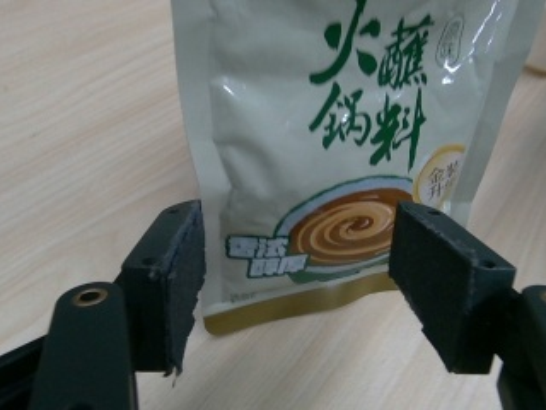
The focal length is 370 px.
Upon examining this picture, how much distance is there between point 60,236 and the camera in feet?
0.605

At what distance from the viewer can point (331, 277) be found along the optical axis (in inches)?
6.68

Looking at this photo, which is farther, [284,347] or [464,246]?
[284,347]

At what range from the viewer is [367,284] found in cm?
18.0

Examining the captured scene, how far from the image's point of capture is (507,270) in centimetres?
7.0

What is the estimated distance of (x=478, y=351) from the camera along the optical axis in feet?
0.242

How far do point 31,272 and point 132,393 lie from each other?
6.17 inches

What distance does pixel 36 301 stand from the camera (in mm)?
165

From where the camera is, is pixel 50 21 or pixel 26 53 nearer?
pixel 26 53

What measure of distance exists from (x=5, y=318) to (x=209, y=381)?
0.094m

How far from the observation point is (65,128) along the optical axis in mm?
227

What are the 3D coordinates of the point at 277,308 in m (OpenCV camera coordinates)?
(0.002, 0.047, 0.169)

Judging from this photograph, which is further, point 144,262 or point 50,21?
point 50,21

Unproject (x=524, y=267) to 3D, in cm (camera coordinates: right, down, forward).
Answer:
(13.7, 3.4, 20.3)

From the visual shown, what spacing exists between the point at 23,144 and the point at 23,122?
0.020 m

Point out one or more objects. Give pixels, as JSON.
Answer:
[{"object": "pouch", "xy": [340, 144]}]

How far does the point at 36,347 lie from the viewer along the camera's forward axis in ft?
0.200

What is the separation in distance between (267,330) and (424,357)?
72 millimetres
